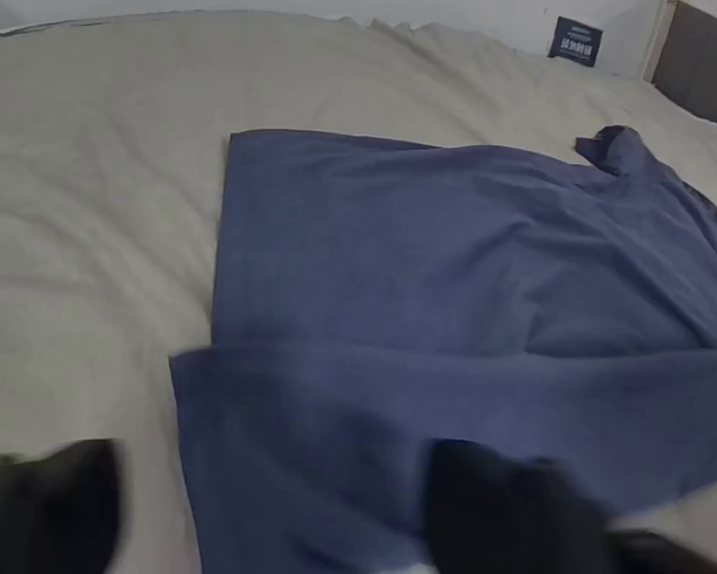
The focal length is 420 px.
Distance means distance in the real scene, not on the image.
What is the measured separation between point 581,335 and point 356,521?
193 millimetres

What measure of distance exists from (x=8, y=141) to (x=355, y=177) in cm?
35.4

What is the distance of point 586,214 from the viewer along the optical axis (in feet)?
1.196

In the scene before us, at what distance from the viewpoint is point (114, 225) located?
0.862ft

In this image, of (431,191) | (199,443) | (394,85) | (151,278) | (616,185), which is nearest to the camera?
(199,443)

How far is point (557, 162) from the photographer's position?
17.20 inches

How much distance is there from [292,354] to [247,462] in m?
0.063

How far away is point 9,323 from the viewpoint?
19.4 centimetres

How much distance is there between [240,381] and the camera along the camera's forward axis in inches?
8.20

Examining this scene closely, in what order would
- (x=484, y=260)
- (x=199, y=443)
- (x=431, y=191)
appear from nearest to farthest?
(x=199, y=443) < (x=484, y=260) < (x=431, y=191)

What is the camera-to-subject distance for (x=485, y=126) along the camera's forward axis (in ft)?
1.603

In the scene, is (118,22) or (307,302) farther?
(118,22)

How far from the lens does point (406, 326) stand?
0.831ft

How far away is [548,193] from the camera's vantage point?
377 millimetres

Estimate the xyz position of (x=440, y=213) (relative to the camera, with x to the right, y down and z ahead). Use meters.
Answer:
(0.067, -0.058, 0.336)

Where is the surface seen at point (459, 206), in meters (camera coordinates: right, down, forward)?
(0.086, -0.066, 0.349)

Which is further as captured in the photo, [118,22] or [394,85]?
[118,22]

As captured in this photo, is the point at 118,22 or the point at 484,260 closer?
the point at 484,260

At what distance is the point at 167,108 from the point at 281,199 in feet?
0.683

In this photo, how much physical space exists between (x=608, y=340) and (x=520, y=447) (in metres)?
0.115

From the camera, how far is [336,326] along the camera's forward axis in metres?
0.243

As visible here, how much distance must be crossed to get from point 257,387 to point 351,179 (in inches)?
7.95

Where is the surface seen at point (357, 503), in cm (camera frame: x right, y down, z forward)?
(0.3, 10.0, 18.3)
